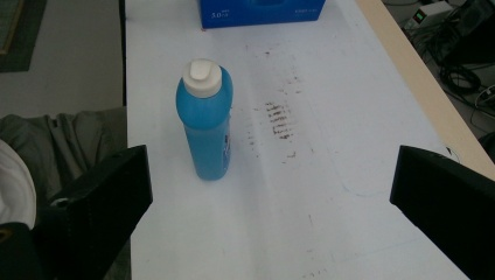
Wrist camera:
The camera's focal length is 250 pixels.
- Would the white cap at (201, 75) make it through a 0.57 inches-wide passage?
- no
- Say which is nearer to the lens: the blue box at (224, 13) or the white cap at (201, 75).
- the white cap
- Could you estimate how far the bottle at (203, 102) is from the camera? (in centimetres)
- ~21.9 centimetres
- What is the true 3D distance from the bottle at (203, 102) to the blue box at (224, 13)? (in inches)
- ~13.0 inches
